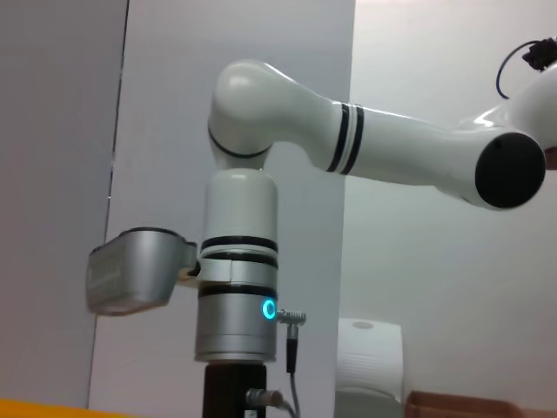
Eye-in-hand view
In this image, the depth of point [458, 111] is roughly 105.1 in.
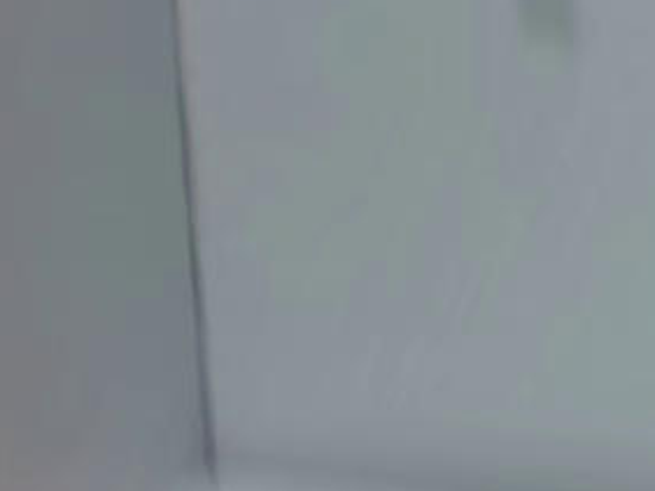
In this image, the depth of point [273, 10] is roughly 30.3 in.
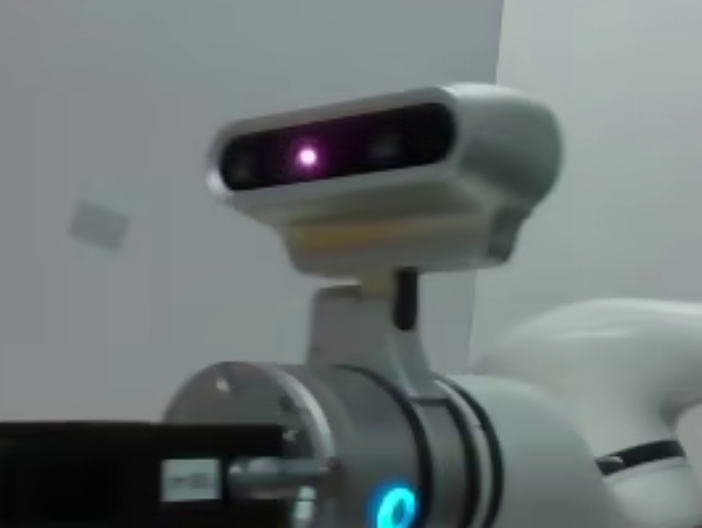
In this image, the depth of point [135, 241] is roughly 33.9 in.
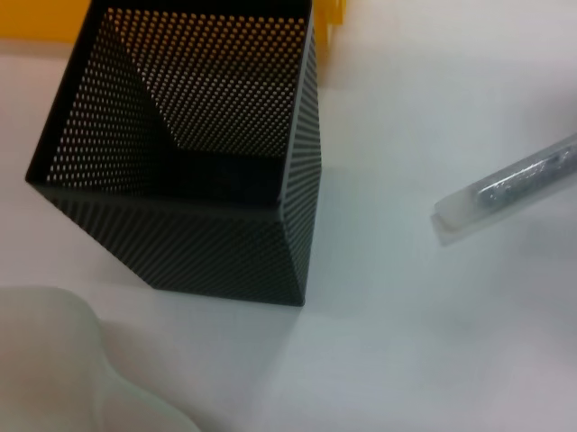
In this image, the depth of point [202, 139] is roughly 10.2 in.
